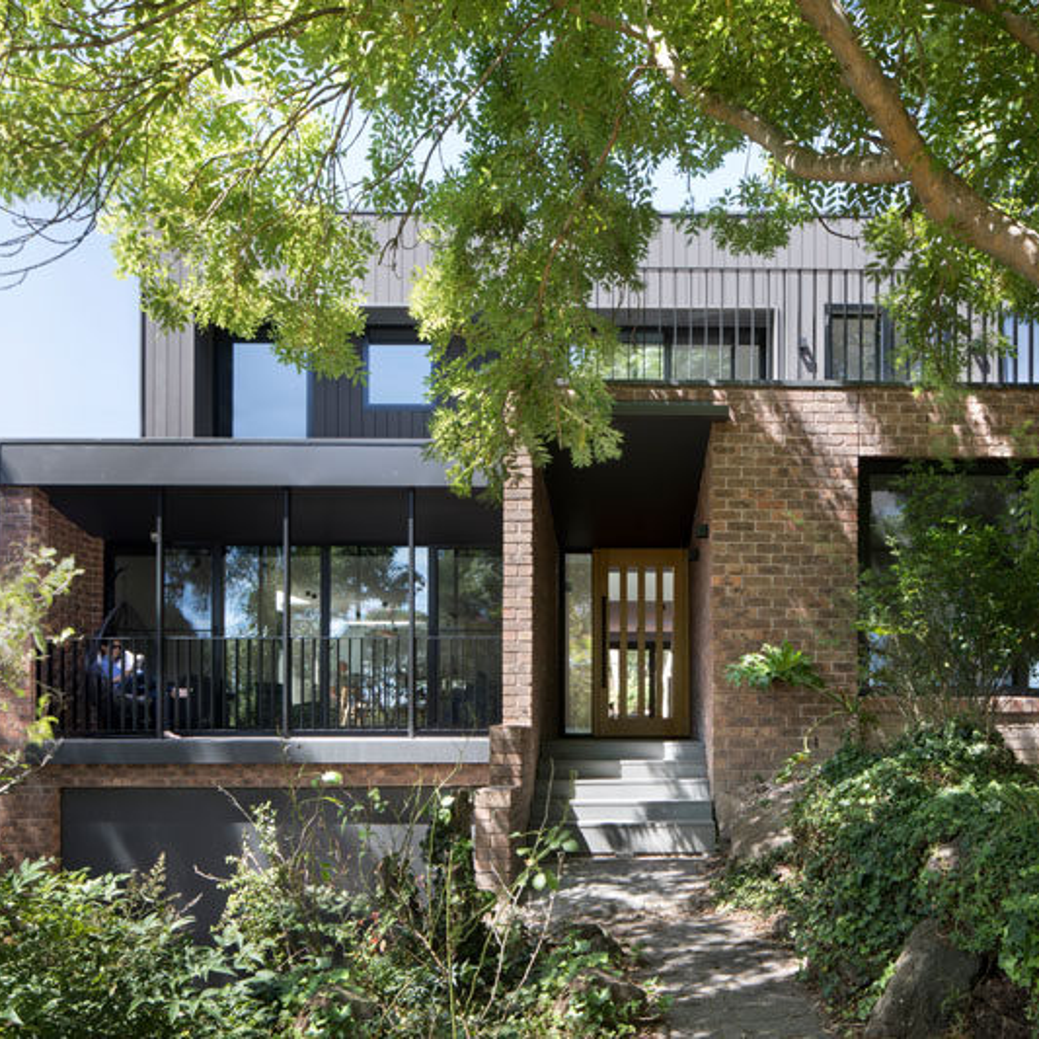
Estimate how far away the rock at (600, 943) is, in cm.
657.4
